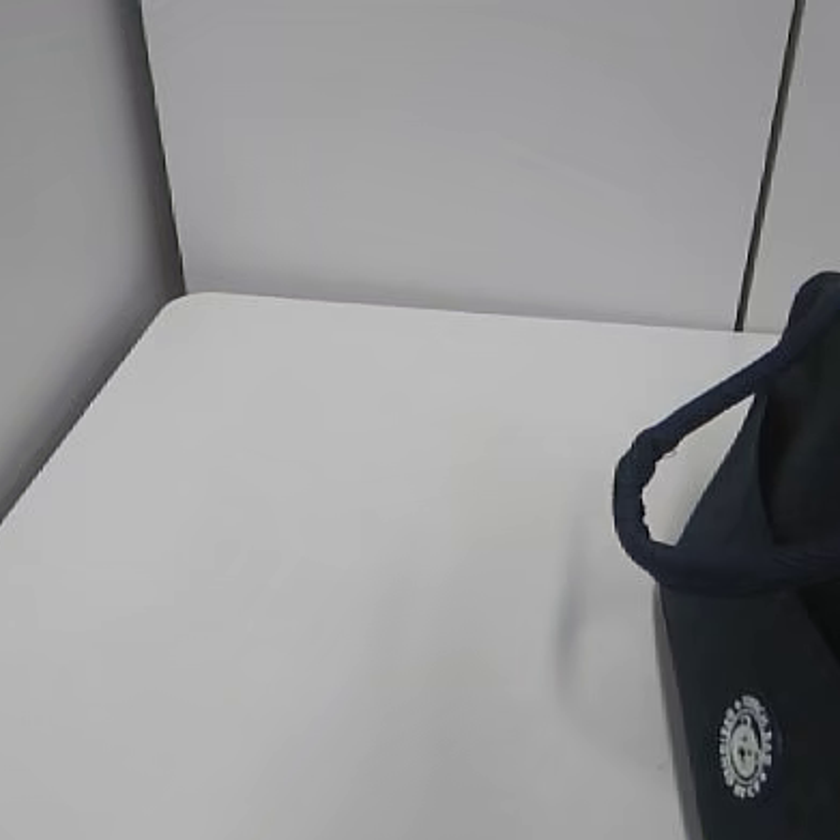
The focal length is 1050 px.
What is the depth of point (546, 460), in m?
0.590
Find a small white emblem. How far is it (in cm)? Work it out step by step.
Pixel: (744, 740)
Opposite edges: (747, 694), (747, 798)
Apparent span = 798 - 694 = 104 px
True span ~ 3.5 cm
Distance = focal length * true span / apparent span = 1050 * 3.5 / 104 = 35.3 cm
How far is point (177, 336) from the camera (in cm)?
68.8
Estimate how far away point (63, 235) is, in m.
0.635
